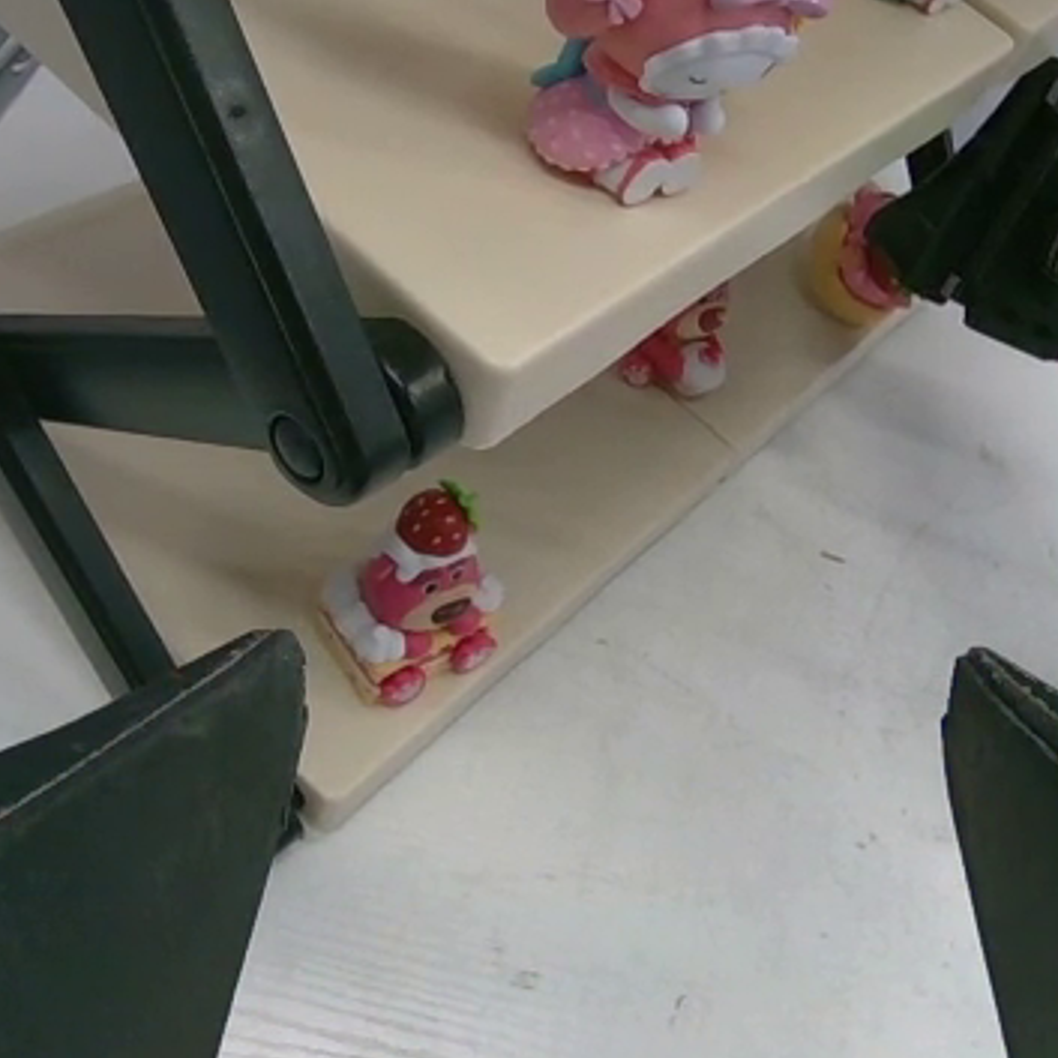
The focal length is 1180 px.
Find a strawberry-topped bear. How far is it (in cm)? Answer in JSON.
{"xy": [409, 615], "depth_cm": 35.4}
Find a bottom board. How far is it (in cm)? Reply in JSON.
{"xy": [229, 555], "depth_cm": 38.3}
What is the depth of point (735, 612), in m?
0.480
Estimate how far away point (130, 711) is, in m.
0.113
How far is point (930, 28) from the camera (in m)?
0.310
